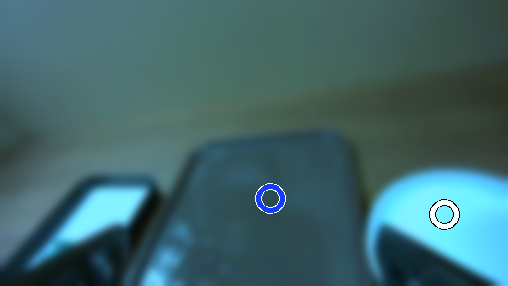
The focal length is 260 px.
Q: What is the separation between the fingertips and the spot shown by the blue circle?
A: Around 303 mm
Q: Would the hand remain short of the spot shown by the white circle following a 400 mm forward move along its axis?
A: Nope
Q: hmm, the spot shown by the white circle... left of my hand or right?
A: Right
